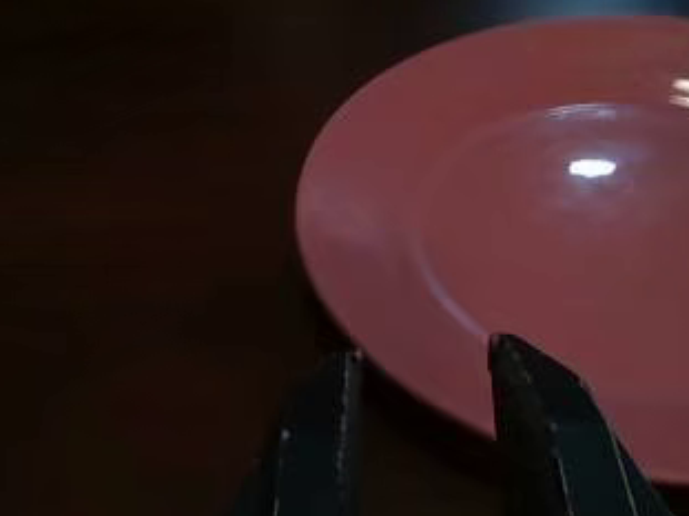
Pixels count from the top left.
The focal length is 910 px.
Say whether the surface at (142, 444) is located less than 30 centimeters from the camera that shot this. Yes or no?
yes
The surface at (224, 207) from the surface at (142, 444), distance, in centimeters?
~9.3 centimeters
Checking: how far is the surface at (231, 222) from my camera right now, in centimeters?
It's roughly 28.1 centimeters from the lens.
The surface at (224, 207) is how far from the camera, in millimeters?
I'd say 287 millimeters.
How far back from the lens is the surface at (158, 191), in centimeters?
29.7 centimeters or so.
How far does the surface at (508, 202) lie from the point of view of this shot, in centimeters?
The camera is 27.4 centimeters from the surface at (508, 202).
